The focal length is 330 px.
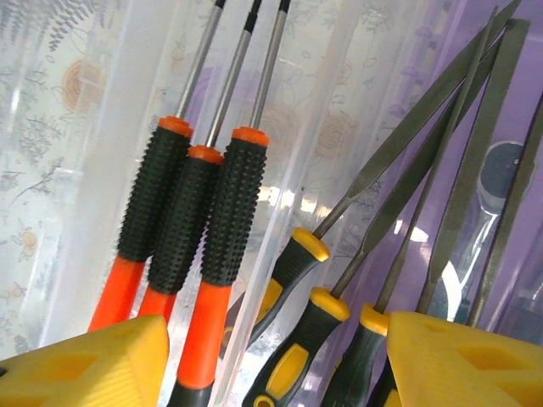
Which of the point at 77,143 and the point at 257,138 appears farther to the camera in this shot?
the point at 77,143

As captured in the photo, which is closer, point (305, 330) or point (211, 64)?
point (305, 330)

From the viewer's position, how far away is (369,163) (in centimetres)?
12.7

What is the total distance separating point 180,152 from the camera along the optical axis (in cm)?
10.1

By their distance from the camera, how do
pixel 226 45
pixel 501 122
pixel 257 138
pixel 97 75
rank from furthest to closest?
1. pixel 97 75
2. pixel 226 45
3. pixel 501 122
4. pixel 257 138

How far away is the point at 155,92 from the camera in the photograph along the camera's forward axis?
23.2 cm

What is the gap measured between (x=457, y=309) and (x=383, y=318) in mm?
98

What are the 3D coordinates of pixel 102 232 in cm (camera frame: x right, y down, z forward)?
(-12.9, 2.2, 24.6)

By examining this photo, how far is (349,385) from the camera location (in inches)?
4.73

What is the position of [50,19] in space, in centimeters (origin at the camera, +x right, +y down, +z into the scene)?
(-17.0, -14.0, 24.9)

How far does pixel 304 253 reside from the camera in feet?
0.42

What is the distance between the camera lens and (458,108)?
118 mm

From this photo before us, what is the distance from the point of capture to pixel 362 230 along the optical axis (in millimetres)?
203

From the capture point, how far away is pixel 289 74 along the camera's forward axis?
21.0cm

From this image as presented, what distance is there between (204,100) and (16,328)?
243mm

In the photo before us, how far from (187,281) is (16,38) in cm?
23.3

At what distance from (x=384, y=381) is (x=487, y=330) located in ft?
0.34

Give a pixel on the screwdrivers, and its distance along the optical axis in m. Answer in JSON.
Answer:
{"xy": [204, 221], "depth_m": 0.099}
